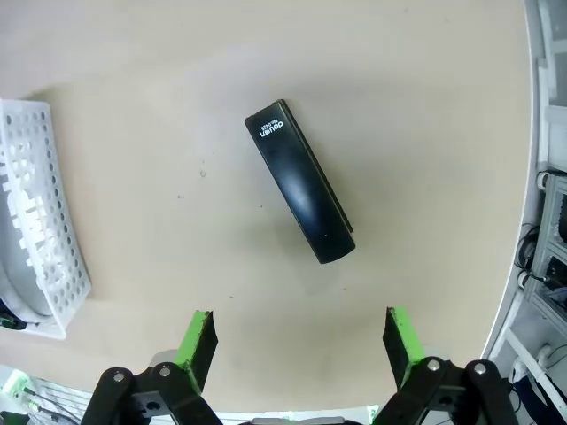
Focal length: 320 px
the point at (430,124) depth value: 231 mm
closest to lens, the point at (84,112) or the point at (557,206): the point at (84,112)
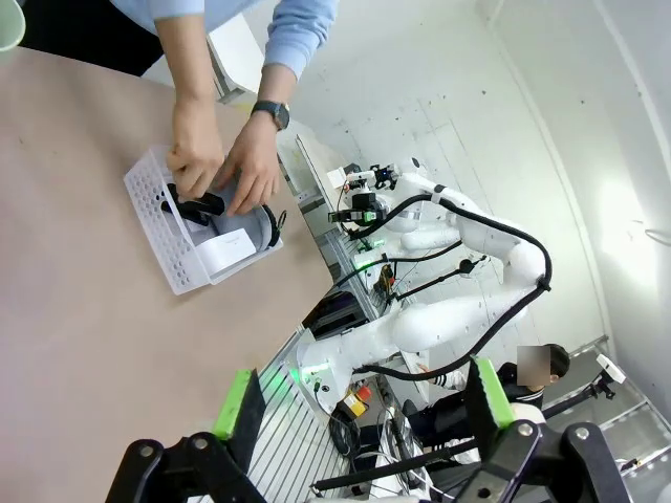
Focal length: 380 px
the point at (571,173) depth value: 2793 mm
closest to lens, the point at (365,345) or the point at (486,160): the point at (365,345)
